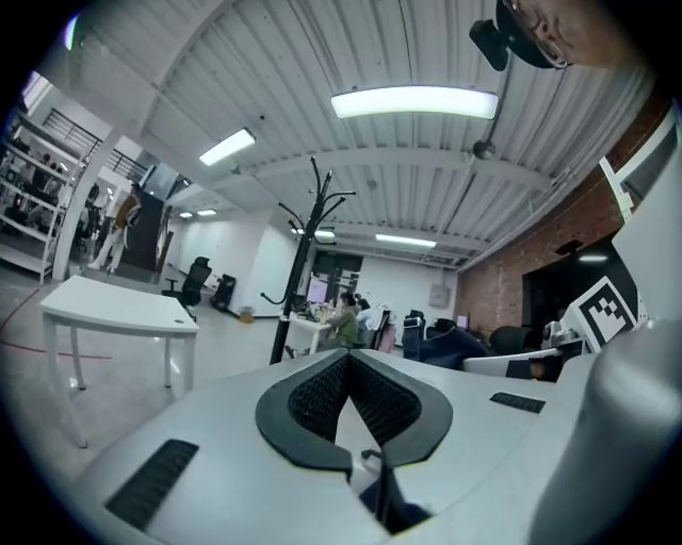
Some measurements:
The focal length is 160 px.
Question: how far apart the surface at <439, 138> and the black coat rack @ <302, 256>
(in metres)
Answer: ~1.90m

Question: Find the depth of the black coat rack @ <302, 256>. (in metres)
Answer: ~0.72m

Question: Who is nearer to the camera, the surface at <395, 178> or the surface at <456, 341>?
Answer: The surface at <456, 341>

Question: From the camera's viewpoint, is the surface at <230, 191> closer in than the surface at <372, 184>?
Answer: No

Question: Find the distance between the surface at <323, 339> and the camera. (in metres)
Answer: ~2.50m

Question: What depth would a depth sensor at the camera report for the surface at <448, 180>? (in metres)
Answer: ~1.81m

